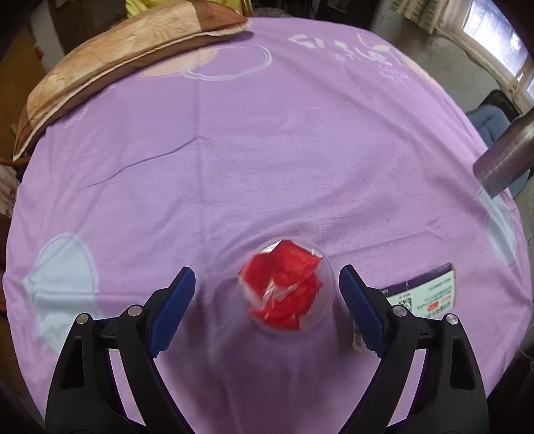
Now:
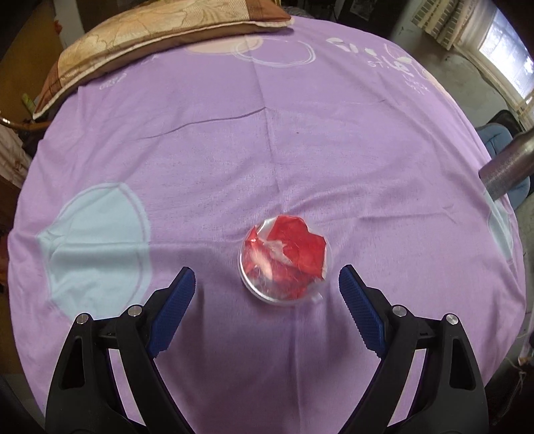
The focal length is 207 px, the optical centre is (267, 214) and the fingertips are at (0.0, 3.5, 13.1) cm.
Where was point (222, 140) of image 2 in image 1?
[153, 181]
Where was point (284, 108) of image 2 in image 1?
[220, 132]
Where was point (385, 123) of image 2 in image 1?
[348, 128]
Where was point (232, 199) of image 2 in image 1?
[160, 250]
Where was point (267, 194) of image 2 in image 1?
[193, 243]
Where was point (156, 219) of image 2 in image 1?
[102, 270]
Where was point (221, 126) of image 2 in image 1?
[154, 165]
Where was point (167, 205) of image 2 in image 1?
[109, 256]
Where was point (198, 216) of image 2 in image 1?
[132, 268]
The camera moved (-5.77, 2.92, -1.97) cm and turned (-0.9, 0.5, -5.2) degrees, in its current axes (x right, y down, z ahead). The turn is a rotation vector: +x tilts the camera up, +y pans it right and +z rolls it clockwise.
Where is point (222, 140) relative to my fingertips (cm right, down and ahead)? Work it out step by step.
In image 1: (153, 181)
Lens distortion: too large to triangulate
Depth ≈ 18.3 cm
Right of the camera ≈ -4.3 cm
Down from the camera ≈ -7.1 cm
Offset = (right, down, depth) − fingertips = (-4.3, -7.1, 18.3) − (0.0, 3.5, 13.1) = (-4.3, -10.6, 5.2) cm
Between the fingers? no
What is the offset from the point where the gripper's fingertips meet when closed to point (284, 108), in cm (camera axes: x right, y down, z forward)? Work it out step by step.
In image 1: (220, 132)
Lens distortion: too large to triangulate
Depth ≈ 20.8 cm
Right of the camera ≈ 1.9 cm
Down from the camera ≈ -11.8 cm
Offset = (right, down, depth) − fingertips = (1.9, -11.8, 20.8) − (0.0, 3.5, 13.1) = (1.9, -15.3, 7.7) cm
Between the fingers? no
